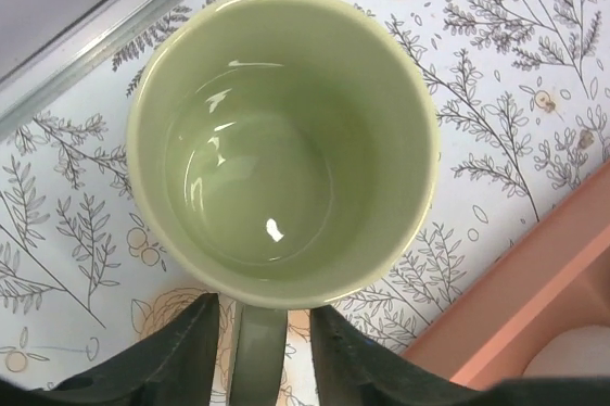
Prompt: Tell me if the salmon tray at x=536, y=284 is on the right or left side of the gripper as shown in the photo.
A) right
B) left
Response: A) right

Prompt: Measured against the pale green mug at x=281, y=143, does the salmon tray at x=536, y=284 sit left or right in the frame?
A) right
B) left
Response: A) right

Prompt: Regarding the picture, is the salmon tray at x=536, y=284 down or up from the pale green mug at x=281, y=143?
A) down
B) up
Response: A) down

